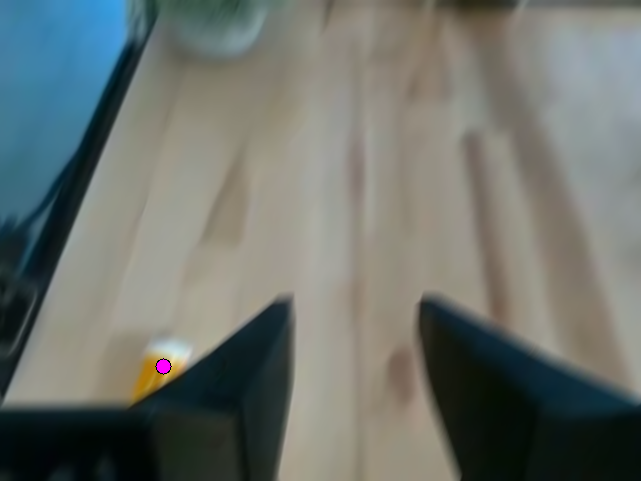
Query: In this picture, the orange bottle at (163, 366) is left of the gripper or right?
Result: left
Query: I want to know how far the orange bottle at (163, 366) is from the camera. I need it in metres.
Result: 0.27m
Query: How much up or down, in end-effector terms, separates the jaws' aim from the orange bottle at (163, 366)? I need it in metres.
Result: down by 0.11m
